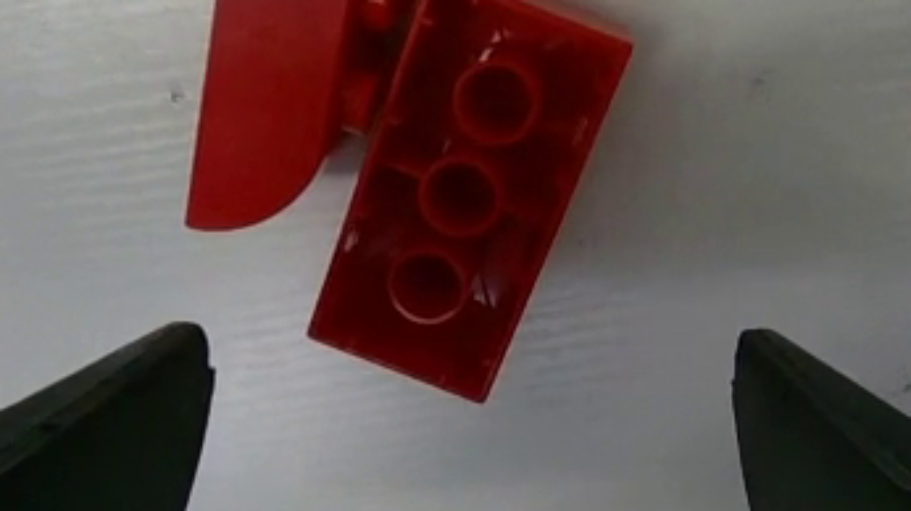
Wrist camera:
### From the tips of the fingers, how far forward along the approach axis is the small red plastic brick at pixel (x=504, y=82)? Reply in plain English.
The small red plastic brick at pixel (x=504, y=82): 3.5cm.

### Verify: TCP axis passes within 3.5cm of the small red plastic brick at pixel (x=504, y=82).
Yes

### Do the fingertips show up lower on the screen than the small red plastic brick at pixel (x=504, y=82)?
Yes.

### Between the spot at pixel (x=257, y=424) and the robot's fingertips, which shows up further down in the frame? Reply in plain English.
The spot at pixel (x=257, y=424) is further down in the frame.

